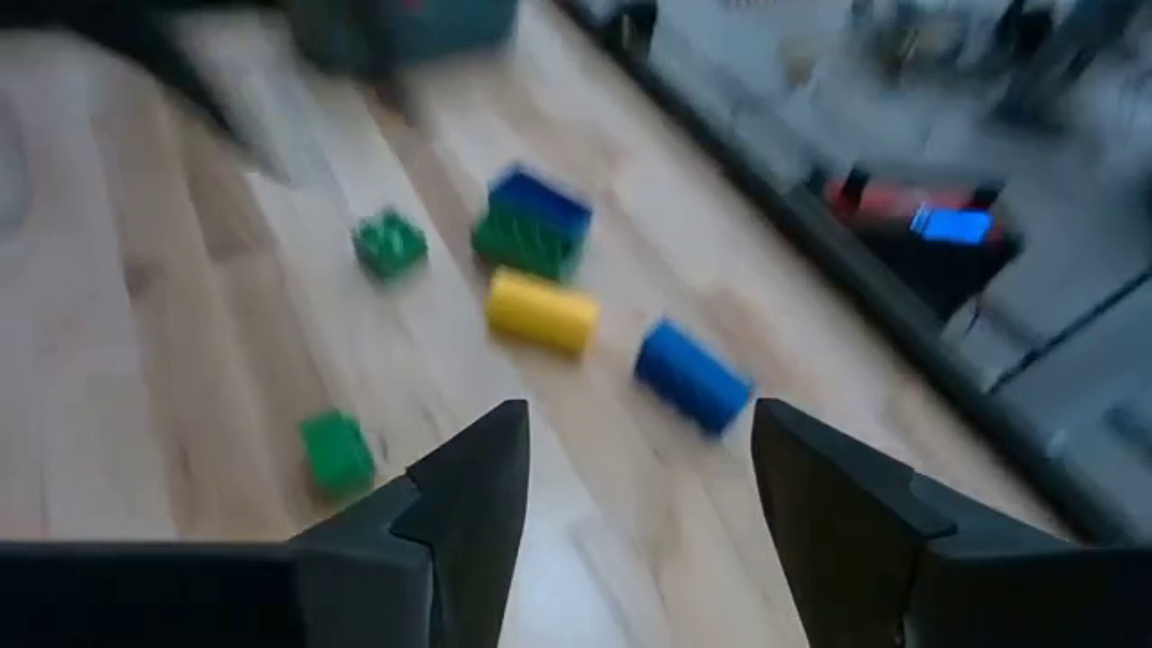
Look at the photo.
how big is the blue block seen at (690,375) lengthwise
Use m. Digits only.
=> 0.064
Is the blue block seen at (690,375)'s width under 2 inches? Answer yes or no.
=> yes
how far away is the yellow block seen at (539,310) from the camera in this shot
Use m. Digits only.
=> 0.329
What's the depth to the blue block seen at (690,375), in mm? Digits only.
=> 311
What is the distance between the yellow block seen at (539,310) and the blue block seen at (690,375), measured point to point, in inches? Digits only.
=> 3.6
